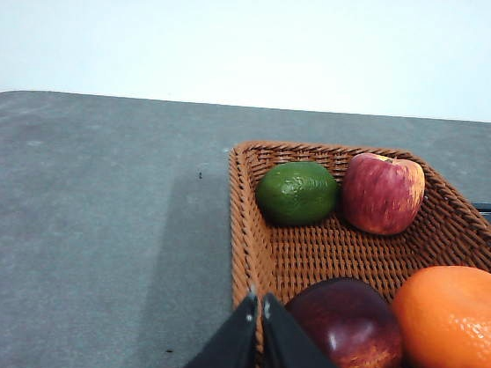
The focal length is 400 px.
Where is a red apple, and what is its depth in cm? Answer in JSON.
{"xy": [384, 187], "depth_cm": 33.4}
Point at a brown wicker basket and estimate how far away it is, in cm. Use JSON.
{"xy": [280, 260], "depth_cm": 32.8}
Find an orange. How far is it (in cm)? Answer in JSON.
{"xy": [465, 323], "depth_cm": 20.8}
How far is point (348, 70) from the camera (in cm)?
70.7
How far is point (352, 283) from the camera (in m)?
0.220
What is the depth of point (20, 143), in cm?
50.0
